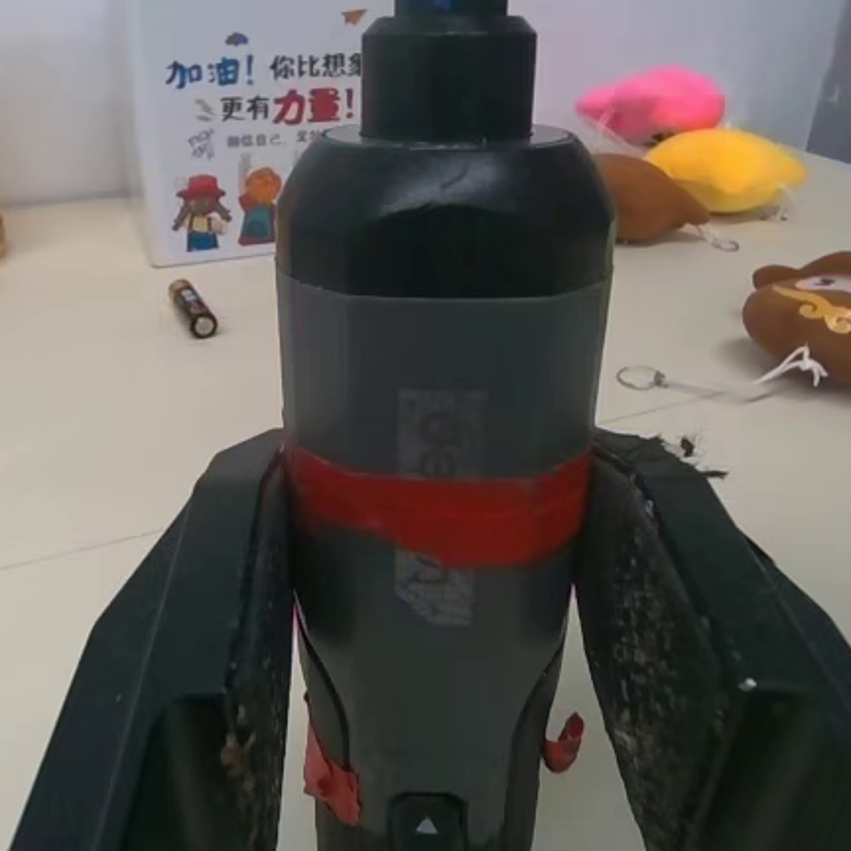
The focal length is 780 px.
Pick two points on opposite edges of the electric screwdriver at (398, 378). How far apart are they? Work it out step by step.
Real span ≈ 3.2 cm
Endpoints: (282, 378), (599, 378)
Span in the image = 599 - 282 = 317 px
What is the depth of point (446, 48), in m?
0.070
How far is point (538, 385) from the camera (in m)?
0.072
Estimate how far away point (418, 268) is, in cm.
6.9
